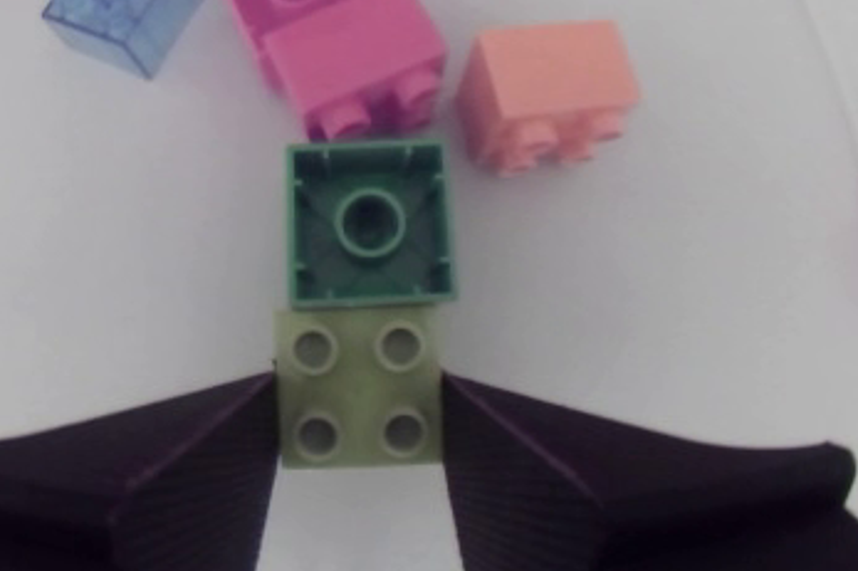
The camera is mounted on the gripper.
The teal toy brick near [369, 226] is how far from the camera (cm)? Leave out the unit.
11.1
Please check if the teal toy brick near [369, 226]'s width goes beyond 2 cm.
yes
